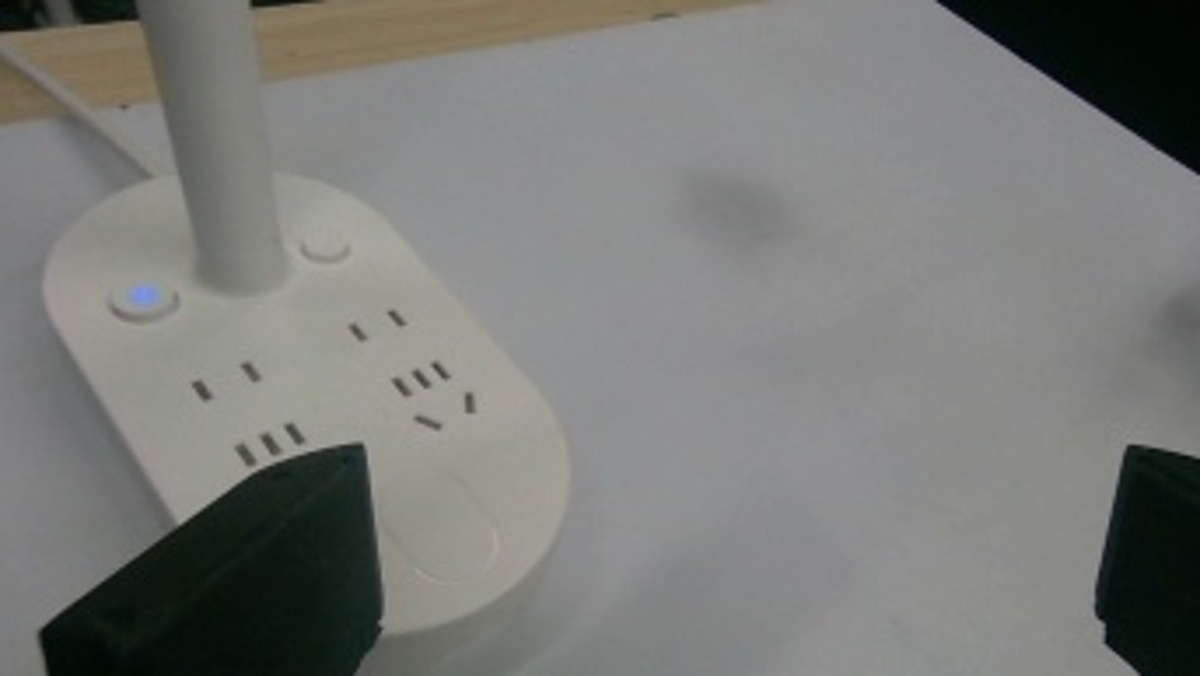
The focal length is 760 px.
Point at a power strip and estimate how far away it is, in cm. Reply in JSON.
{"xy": [243, 380], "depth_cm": 20.3}
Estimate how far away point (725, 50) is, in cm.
46.3
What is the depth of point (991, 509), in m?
0.296
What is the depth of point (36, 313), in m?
0.232
